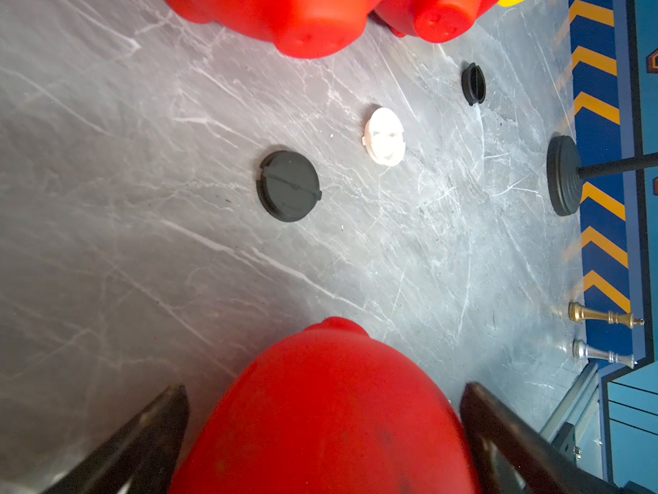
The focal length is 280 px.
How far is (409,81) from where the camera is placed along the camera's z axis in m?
0.214

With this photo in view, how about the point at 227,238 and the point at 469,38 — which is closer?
the point at 227,238

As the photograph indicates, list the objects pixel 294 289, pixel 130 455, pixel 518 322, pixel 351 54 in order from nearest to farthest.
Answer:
1. pixel 130 455
2. pixel 294 289
3. pixel 351 54
4. pixel 518 322

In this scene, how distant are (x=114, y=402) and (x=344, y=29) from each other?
0.504ft

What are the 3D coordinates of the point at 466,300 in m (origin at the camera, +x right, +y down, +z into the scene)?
(0.129, 0.047, 0.262)

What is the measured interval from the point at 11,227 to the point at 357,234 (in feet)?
0.497

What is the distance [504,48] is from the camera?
1.062 ft

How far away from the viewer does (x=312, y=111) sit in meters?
0.158

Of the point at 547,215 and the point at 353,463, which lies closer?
the point at 353,463

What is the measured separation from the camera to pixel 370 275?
18.6 cm

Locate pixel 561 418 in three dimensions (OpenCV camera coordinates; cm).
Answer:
(34.8, 24.1, 42.1)

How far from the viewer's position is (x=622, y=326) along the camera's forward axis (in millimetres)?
522

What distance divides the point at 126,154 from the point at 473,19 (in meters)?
0.183

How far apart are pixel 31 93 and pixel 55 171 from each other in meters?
0.024

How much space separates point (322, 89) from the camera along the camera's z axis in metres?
0.162

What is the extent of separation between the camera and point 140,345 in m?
0.109

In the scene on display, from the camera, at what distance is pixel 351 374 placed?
0.276ft

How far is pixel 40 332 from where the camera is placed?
92mm

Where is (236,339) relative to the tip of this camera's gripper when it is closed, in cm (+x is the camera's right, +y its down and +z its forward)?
(-4.3, -0.8, 3.6)

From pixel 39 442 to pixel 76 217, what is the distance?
2.82 inches

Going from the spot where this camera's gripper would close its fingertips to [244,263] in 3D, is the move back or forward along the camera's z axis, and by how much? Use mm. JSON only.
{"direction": "forward", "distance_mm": 38}

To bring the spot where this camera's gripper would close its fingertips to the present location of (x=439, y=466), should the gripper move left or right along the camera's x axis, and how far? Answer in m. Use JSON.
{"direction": "right", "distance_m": 0.030}

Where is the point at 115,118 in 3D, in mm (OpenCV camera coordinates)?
(-82, -46, 104)

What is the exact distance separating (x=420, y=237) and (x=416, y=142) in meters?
0.070

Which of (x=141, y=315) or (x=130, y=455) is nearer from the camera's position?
(x=130, y=455)

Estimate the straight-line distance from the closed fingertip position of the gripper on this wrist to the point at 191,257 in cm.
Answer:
7.8

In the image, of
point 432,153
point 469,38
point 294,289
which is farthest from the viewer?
point 469,38
